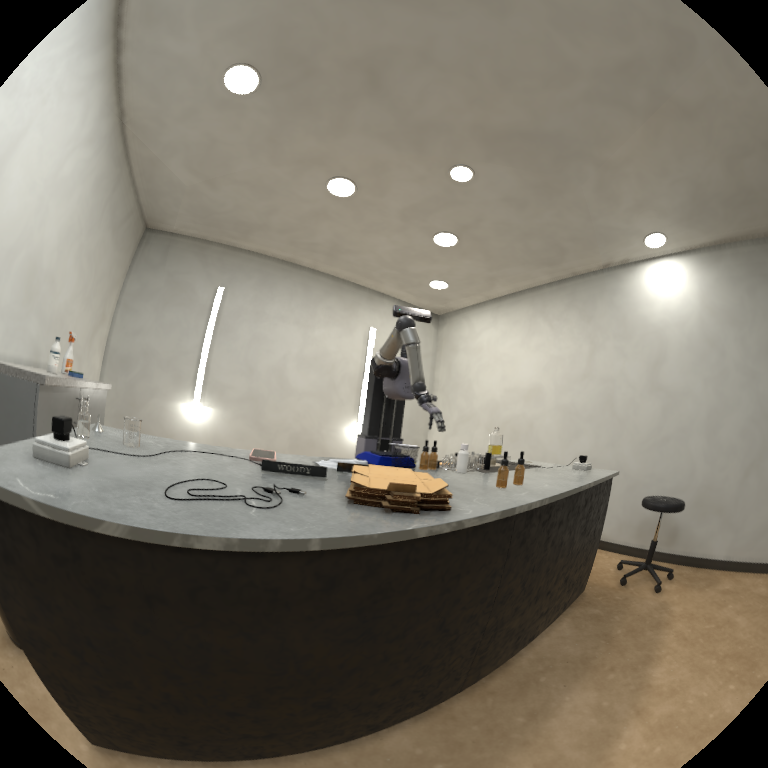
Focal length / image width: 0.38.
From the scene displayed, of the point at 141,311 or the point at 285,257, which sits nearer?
the point at 141,311

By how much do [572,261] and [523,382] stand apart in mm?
1306

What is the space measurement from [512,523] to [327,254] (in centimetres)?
285.8

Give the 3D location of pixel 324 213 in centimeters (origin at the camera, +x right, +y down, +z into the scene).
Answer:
(-48.8, -139.9, 208.6)

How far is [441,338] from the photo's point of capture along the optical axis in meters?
3.97

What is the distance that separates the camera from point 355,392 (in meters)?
3.33

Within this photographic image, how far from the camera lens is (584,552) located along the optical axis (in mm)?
1002

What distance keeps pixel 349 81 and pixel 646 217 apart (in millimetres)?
2125

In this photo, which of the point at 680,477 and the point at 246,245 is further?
the point at 246,245

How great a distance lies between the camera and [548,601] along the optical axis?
2.671 ft

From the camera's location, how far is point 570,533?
2.830 feet

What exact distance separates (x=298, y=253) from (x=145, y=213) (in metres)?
1.74

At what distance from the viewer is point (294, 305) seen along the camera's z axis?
2.98 meters

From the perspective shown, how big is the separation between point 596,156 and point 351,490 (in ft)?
6.73

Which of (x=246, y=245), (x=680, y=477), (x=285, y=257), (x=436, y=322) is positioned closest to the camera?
(x=680, y=477)

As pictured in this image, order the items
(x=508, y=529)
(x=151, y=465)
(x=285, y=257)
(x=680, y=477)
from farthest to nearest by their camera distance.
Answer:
(x=285, y=257), (x=680, y=477), (x=508, y=529), (x=151, y=465)

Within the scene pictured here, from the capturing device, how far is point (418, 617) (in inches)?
18.25

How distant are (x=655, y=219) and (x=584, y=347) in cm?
132.6

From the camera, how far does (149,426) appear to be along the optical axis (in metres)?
2.13

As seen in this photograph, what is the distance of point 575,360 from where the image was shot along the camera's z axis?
7.473 feet

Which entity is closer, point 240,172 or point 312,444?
point 240,172

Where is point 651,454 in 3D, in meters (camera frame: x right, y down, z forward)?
(2.059, 0.543, 1.535)

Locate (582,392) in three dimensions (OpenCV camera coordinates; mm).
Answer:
(1758, 75, 2178)
